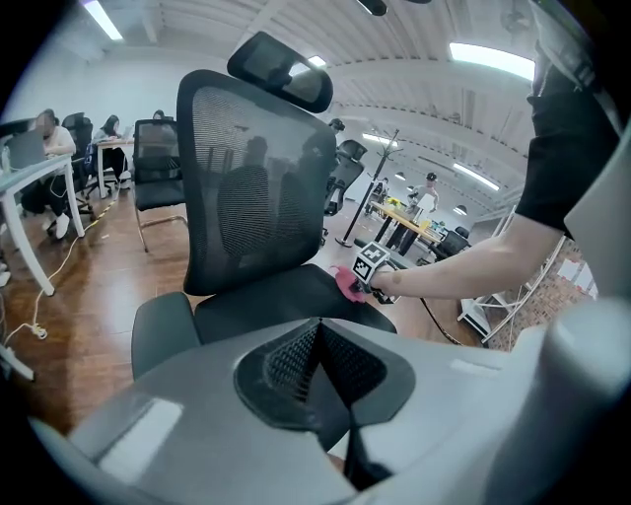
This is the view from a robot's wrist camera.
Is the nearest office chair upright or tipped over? The nearest office chair is standing upright.
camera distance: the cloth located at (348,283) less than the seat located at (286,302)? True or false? false
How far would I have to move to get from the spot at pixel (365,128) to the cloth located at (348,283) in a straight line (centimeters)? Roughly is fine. approximately 479 centimetres
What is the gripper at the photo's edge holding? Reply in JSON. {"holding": null}
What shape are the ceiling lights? The ceiling lights are mostly long and rectangular.
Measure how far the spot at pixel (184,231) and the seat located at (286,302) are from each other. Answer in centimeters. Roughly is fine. approximately 131 centimetres
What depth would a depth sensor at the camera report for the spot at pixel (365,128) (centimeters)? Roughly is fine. approximately 344 centimetres
